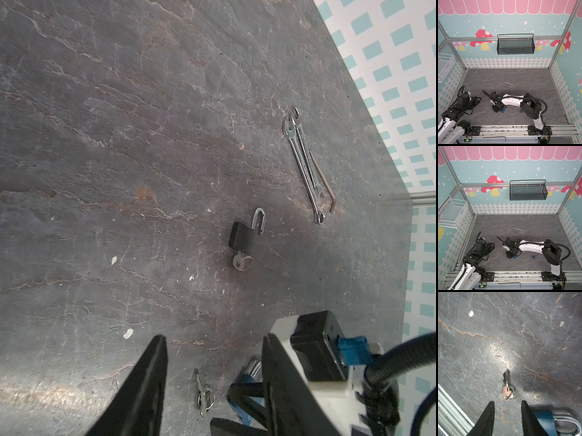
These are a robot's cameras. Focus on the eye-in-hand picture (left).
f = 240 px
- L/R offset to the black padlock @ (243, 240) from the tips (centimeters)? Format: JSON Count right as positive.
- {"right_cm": 3.9}
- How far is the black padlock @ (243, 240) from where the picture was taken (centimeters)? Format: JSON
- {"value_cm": 28.3}
